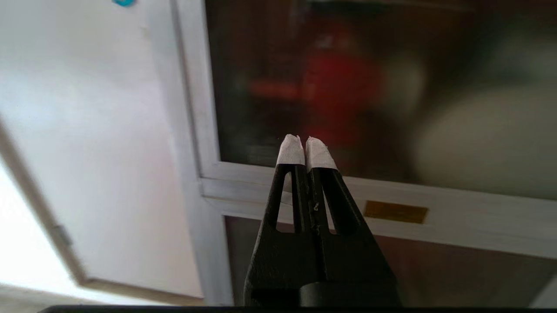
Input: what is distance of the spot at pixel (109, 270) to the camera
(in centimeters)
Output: 107.3
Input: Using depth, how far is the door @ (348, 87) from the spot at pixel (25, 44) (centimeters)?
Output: 71.8
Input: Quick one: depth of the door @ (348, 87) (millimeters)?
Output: 355
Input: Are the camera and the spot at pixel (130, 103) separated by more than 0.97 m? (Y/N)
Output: N
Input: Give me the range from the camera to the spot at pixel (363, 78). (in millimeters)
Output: 348
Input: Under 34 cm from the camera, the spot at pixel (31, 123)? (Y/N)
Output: N
